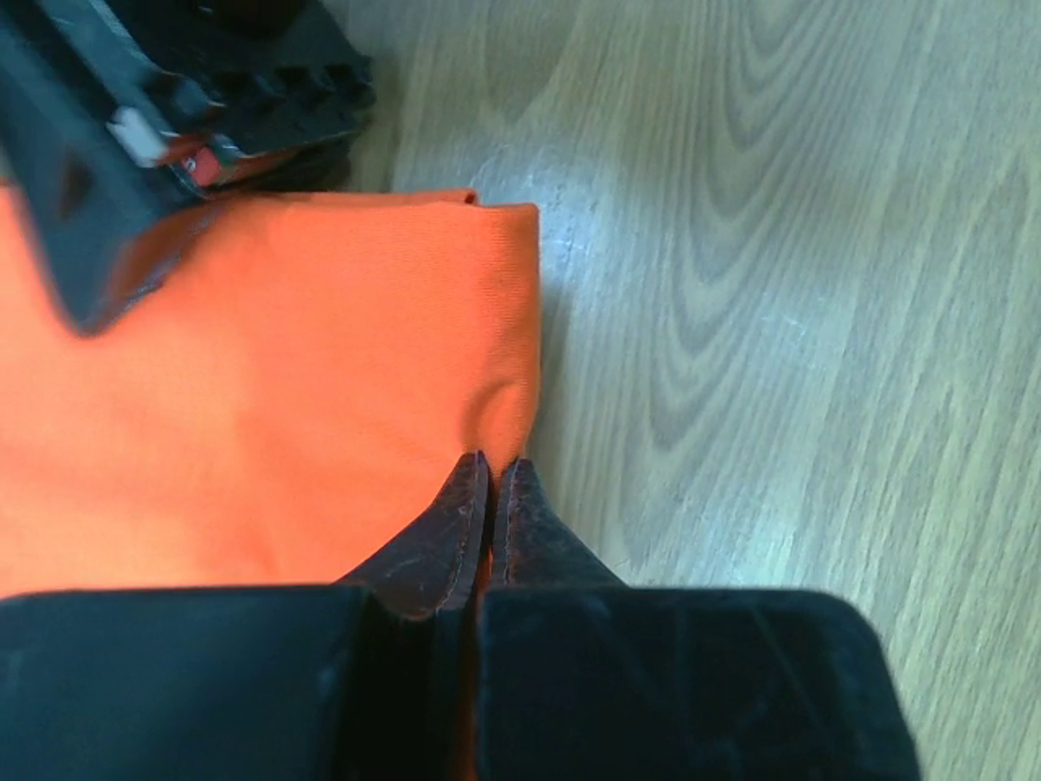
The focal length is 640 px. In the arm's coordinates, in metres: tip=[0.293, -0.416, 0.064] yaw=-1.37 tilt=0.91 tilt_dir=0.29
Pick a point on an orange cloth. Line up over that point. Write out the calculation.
Orange cloth: at (280, 407)
Going straight down, the gripper lands at: (522, 455)
Offset right in the picture ≈ -0.067 m
Offset up in the picture ≈ 0.015 m
Picture right, in the arm's axes = (cos(yaw), sin(yaw)) = (cos(-1.37), sin(-1.37)) = (0.199, -0.980)
Picture up, in the arm's axes = (-sin(yaw), cos(yaw)) = (0.980, 0.199)
Move = offset right × picture right + offset up × picture up = -0.067 × (0.199, -0.980) + 0.015 × (0.980, 0.199) = (0.001, 0.069) m
Target = tip + move = (0.293, -0.416) + (0.001, 0.069) = (0.294, -0.347) m
Length of the move = √(0.001² + 0.069²) = 0.069 m
Lined up before moving (within 0.02 m)? 0.069 ≥ 0.02, so no
